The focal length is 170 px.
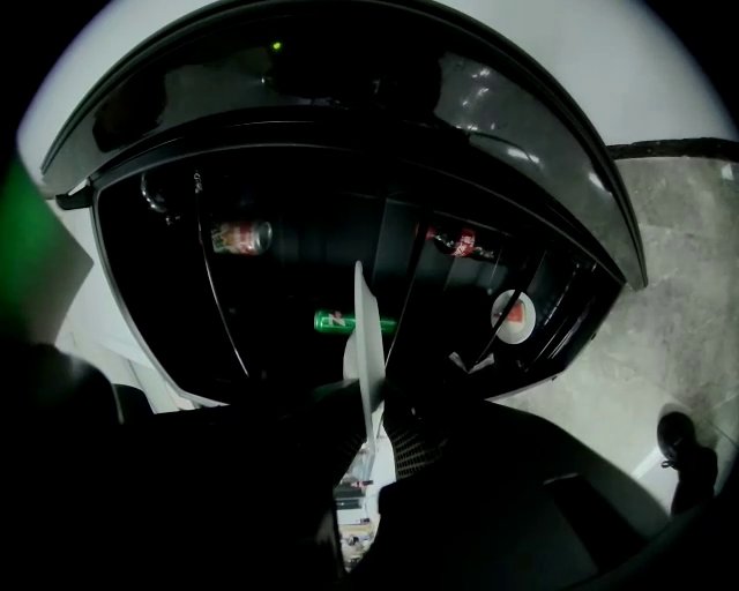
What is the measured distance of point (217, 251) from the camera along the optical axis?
0.709 feet

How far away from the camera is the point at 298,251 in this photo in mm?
339

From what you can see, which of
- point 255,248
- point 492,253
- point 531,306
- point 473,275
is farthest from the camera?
point 473,275

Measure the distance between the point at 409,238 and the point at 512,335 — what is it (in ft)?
1.22

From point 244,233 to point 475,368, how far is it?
1.592ft

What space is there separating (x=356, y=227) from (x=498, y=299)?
0.44 m

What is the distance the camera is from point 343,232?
0.34 metres

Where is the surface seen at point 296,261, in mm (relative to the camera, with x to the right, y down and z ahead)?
(-172, -71, 347)

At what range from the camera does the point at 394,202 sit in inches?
12.66

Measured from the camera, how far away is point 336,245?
351 mm

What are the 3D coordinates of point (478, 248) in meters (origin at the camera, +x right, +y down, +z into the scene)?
(0.175, -0.079, 0.271)

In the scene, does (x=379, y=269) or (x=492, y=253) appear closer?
(x=492, y=253)

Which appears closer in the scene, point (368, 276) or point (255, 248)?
point (255, 248)

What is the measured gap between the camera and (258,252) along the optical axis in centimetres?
23.4

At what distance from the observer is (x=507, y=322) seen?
15.92 inches

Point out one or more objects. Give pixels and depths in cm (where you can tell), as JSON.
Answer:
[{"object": "fridge shelves", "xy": [346, 231], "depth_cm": 34.3}, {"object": "green can", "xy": [346, 322], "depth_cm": 33.9}, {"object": "red can", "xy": [240, 236], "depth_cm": 21.0}, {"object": "plate", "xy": [366, 342]}]

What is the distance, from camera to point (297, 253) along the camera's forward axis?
34.1 centimetres

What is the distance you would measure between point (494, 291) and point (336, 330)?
1.562ft
